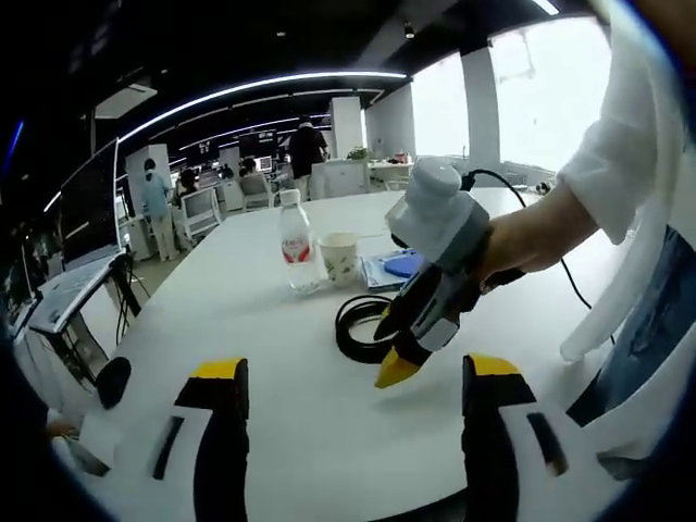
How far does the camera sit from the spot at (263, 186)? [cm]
265.5
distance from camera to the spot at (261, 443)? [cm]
15.6
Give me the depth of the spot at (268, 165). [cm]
328.2
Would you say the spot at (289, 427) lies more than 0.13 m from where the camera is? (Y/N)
Y.
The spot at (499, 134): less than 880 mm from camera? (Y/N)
N.
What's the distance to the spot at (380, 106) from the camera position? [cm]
529.9
